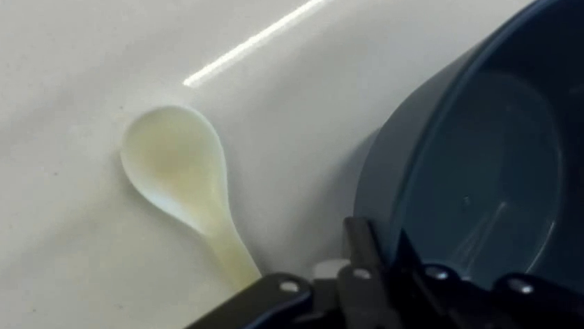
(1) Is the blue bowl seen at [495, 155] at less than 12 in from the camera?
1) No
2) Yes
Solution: 2) Yes
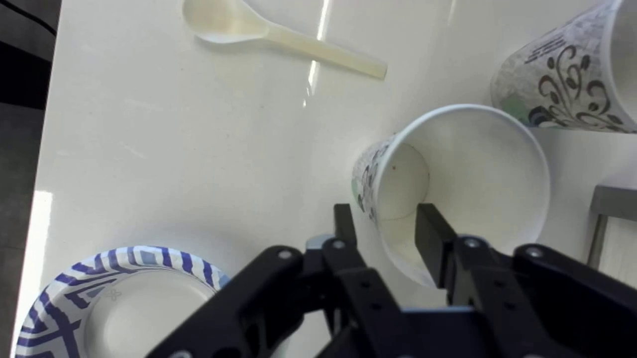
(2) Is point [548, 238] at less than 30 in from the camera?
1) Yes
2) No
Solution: 1) Yes
